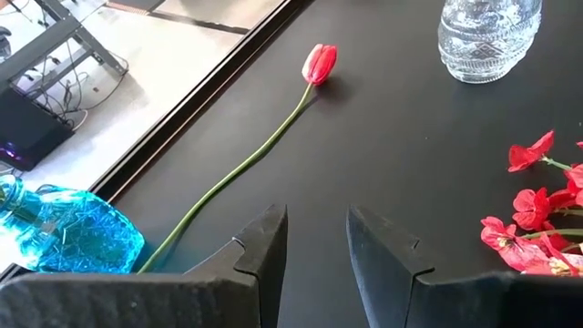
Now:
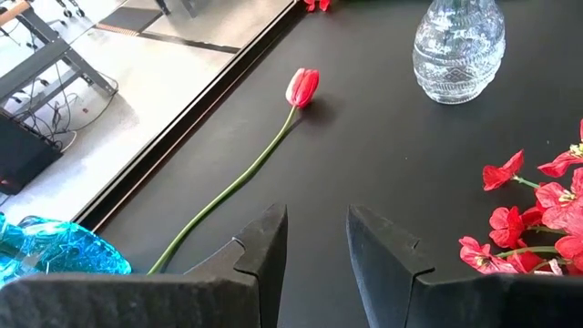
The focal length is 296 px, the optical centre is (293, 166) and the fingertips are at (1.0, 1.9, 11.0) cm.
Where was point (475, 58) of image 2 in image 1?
[507, 33]
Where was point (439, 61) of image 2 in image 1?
[468, 36]
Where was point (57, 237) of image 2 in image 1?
[73, 206]
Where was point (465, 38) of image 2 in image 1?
[498, 11]
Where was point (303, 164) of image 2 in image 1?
[318, 142]
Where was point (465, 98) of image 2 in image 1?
[491, 77]
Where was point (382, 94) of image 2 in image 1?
[402, 72]
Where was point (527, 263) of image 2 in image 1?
[555, 245]
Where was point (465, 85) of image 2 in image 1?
[493, 62]
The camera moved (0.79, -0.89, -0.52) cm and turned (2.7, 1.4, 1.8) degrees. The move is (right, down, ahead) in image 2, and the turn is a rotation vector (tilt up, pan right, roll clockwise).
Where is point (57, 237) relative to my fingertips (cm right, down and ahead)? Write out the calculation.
Same point in image 1: (73, 206)
Lens distortion: small
Without the rotation = (73, 206) rotated by (-2.7, -1.4, -1.8) degrees = (61, 228)
Shift in y = 228 - 237 = -9 px, too small to triangulate
Depth by eye ≈ 24.0 cm
Right of the camera ≈ -19.4 cm
Down from the camera ≈ 5.8 cm
Offset = (right, down, depth) - fingertips = (-19.4, 5.8, 24.0) - (1.0, 1.9, 11.0) = (-20.4, 3.9, 13.0) cm
Between the fingers? no
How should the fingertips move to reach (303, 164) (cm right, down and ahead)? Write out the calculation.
Same point in image 1: (318, 142)
Lens distortion: small
Without the rotation = (318, 142) rotated by (-2.7, -1.4, -1.8) degrees = (310, 155)
Shift in y = 155 - 164 = -9 px, too small to triangulate
Depth by eye ≈ 30.7 cm
Right of the camera = (x - centre x) × depth / focal length = (303 - 293) × 30.7 / 296 = 1.0 cm
Down from the camera = (y - centre y) × depth / focal length = (164 - 166) × 30.7 / 296 = -0.2 cm
Offset = (right, down, depth) - fingertips = (1.0, -0.2, 30.7) - (1.0, 1.9, 11.0) = (0.0, -2.1, 19.7) cm
Between the fingers? no
